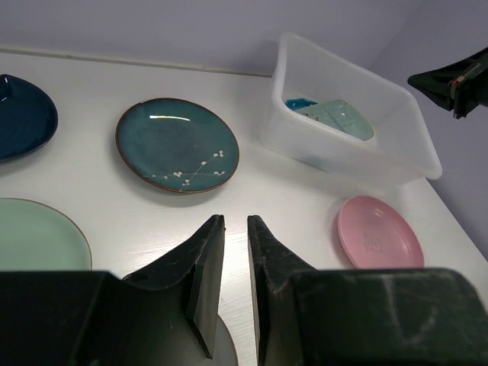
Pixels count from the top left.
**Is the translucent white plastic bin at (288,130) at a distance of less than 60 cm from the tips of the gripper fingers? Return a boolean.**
True

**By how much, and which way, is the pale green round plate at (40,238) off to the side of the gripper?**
Left 25.0 cm

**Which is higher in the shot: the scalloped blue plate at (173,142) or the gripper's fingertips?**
The scalloped blue plate at (173,142)

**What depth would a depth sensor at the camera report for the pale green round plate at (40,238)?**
36.7 cm

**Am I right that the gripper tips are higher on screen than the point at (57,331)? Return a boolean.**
True

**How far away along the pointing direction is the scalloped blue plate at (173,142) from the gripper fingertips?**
31.4 cm

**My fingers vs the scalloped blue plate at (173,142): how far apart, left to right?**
Left 12.2 cm

